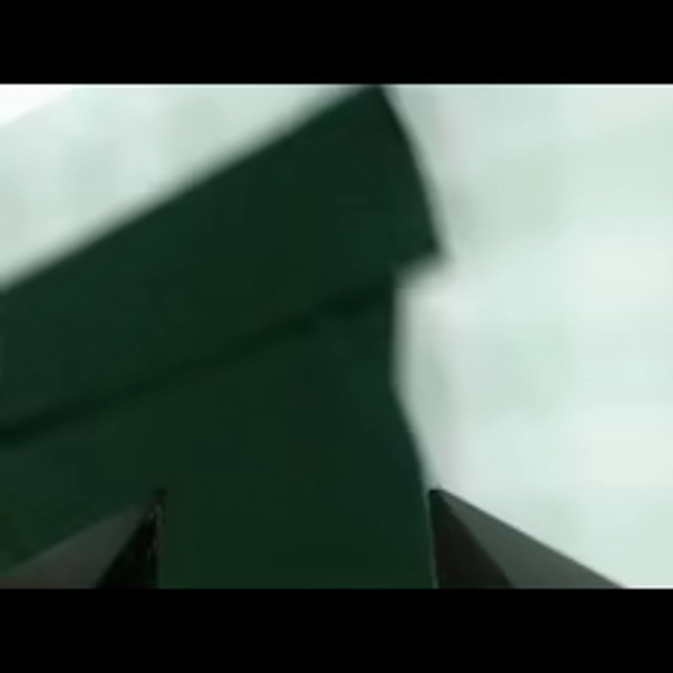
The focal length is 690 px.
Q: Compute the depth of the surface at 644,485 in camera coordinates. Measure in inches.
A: I'd say 11.2 inches.
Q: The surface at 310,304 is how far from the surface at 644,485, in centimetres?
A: Just about 16.8 centimetres.
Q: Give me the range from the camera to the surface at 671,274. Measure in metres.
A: Looks like 0.270 metres.
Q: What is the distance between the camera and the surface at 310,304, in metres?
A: About 0.343 metres.
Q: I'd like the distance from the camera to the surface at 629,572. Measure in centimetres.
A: Estimated at 29.1 centimetres.
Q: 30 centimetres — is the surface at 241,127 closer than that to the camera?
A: no
